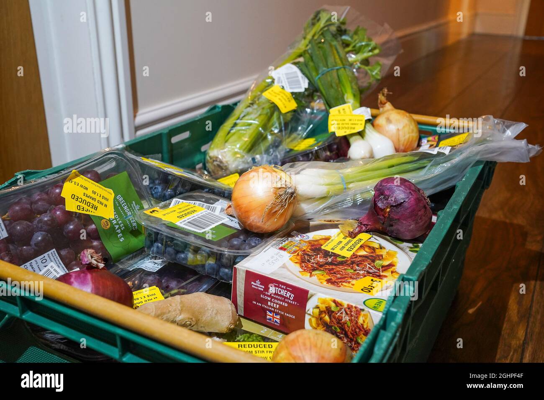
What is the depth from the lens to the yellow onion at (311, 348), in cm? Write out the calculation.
Edge pixels: (272, 354), (352, 354)
Actual size parallel to the image plane ≈ 8.7 cm
Apparent size = 352 - 272 = 80 px
Focal length ≈ 480 px
Distance = focal length * actual size / apparent size = 480 * 8.7 / 80 = 52.2 cm
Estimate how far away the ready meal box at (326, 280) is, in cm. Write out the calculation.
Edge pixels: (235, 265), (384, 307)
Actual size parallel to the image plane ≈ 21.2 cm
Apparent size = sqrt((384 - 235)^2 + (307 - 265)^2) = 155 px
Distance = focal length * actual size / apparent size = 480 * 21.2 / 155 = 65.7 cm
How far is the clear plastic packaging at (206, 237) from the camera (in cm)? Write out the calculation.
Edge pixels: (145, 209), (254, 252)
Actual size parallel to the image plane ≈ 18.3 cm
Apparent size = sqrt((254 - 145)^2 + (252 - 209)^2) = 117 px
Distance = focal length * actual size / apparent size = 480 * 18.3 / 117 = 75.1 cm
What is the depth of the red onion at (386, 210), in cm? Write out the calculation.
Edge pixels: (340, 226), (431, 225)
Actual size parallel to the image plane ≈ 14.2 cm
Apparent size = sqrt((431 - 340)^2 + (226 - 225)^2) = 91 px
Distance = focal length * actual size / apparent size = 480 * 14.2 / 91 = 74.9 cm
